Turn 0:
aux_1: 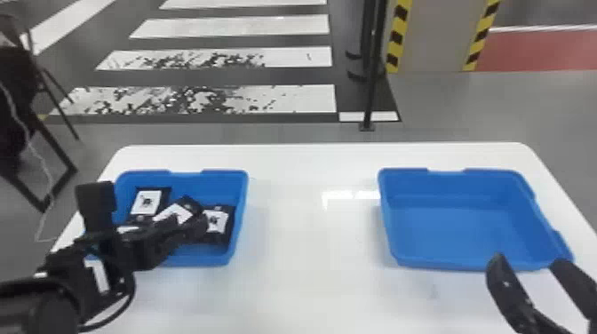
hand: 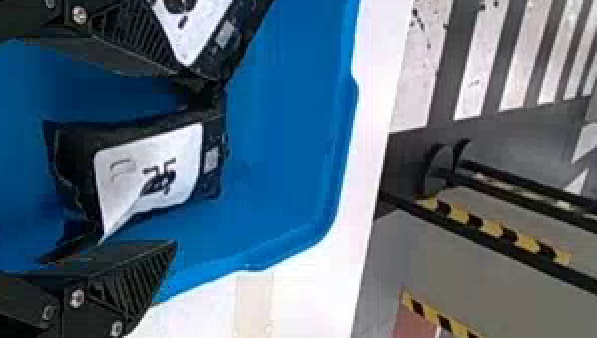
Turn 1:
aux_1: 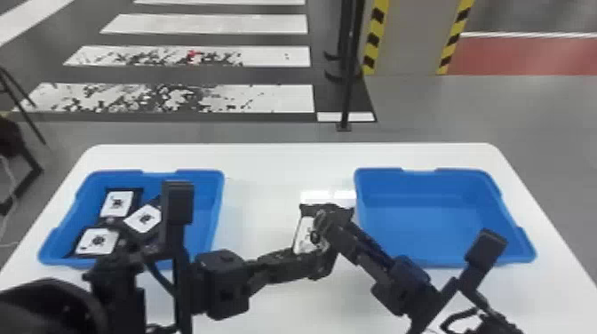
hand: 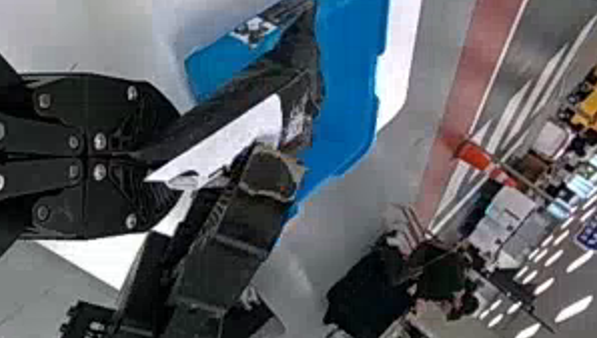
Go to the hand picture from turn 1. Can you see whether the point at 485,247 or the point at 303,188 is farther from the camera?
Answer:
The point at 485,247.
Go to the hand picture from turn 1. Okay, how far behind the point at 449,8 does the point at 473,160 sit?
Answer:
~2.18 m.
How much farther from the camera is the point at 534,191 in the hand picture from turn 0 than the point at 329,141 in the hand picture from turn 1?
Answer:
1.67 m.
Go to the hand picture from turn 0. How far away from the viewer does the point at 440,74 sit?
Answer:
~2.16 m.
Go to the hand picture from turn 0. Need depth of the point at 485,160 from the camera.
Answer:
~3.12 m.
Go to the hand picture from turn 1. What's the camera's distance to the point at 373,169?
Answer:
~3.42 m.
